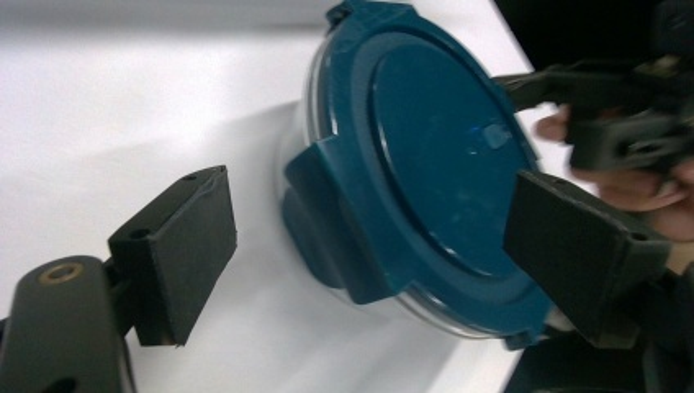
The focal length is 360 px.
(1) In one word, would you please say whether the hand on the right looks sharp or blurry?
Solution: Blurry
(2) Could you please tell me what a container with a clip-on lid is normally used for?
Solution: It is normally used for storing food and keeping it fresh.
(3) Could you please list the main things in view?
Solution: Lidded container, gripper fingers, a hand, white surface
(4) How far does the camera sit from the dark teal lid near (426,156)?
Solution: 13.4 cm
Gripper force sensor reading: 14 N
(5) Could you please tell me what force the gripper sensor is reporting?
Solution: The gripper force sensor is reporting 14 N.
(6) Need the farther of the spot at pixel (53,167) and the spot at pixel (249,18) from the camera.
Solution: the spot at pixel (249,18)
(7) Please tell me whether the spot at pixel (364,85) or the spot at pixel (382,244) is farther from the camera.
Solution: the spot at pixel (364,85)
